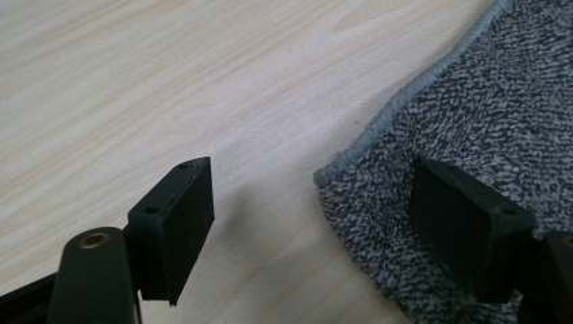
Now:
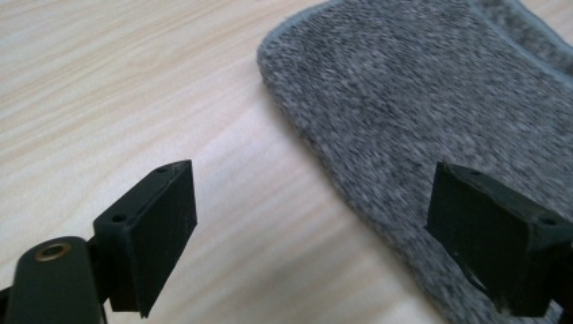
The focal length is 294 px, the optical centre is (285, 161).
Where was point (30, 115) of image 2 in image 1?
[54, 202]
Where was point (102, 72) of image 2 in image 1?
[134, 142]
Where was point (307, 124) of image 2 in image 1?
moved
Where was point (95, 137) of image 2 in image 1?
hidden
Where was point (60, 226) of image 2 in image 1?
out of view
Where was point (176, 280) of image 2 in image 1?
out of view
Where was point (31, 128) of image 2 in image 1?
[56, 221]
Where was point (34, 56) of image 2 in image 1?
[55, 116]
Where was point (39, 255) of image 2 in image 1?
on the gripper
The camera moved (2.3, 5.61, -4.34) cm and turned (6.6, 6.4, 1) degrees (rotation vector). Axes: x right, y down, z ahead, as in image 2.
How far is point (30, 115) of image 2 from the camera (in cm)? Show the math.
Match in image 1: (54, 202)
Lens distortion: small
Corrected for the turn = (54, 202) rotated by (-6.6, -6.4, -1) degrees = (-10, 248)
Disparity in y = 248 - 115 = 133 px
Pixels from centre = 248 - 161 = 87 px
Depth = (focal length · move down - pixels from centre · move ahead) / disparity = (294 · 5.61 - 87 · (-4.34)) / 133 = (1649.34 - (-377.58)) / 133 = 2026.92 / 133 = 15.2 cm
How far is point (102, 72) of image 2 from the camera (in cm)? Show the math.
Match in image 1: (134, 142)
Lens distortion: small
Corrected for the turn = (134, 142) rotated by (-6.6, -6.4, -1) degrees = (90, 179)
Disparity in y = 179 - 72 = 107 px
Pixels from centre = 179 - 161 = 18 px
Depth = (focal length · move down - pixels from centre · move ahead) / disparity = (294 · 5.61 - 18 · (-4.34)) / 107 = (1649.34 - (-78.12)) / 107 = 1727.46 / 107 = 16.1 cm
